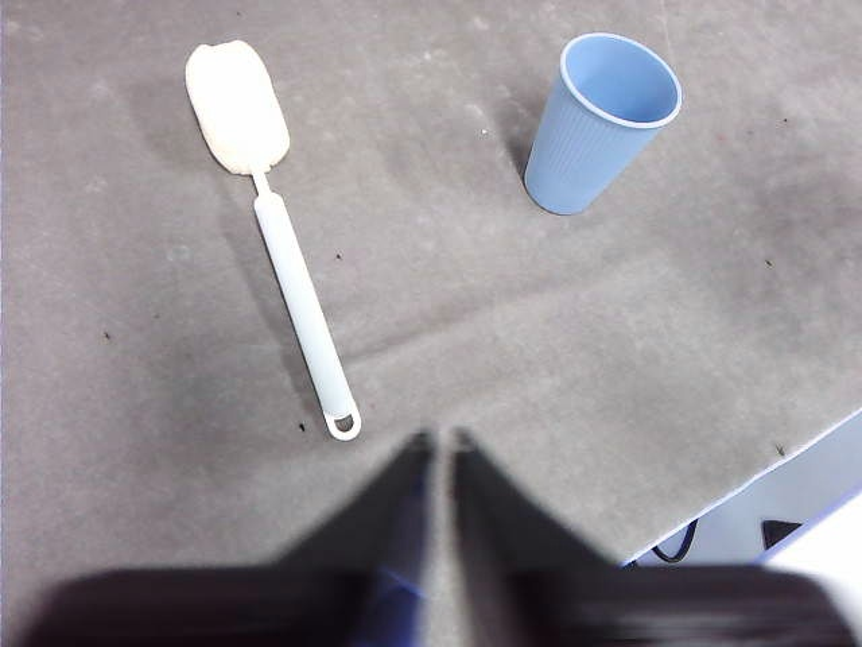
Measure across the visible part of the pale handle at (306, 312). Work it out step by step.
Real size: about 16.5 cm
Edges: (266, 193), (349, 438)
Size in pixels = sqrt((349 - 266)^2 + (438 - 193)^2) = 259 px
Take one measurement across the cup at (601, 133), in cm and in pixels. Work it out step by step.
Real size: about 7.1 cm
Edges: (553, 86), (629, 161)
Size in pixels = sqrt((629 - 553)^2 + (161 - 86)^2) = 107 px
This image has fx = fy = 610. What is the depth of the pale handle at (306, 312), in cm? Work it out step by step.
Distance from the camera = focal length * real size / size in pixels = 610 * 16.5 / 259 = 38.9 cm
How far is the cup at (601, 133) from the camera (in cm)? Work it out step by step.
Distance from the camera = focal length * real size / size in pixels = 610 * 7.1 / 107 = 40.5 cm
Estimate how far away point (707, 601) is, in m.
0.05
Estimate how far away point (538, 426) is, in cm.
38.7
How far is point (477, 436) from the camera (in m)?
0.38
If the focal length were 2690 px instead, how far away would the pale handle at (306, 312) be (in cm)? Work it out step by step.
Distance from the camera = focal length * real size / size in pixels = 2690 * 16.5 / 259 = 171.4 cm
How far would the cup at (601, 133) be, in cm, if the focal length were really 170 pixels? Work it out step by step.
Distance from the camera = focal length * real size / size in pixels = 170 * 7.1 / 107 = 11.3 cm
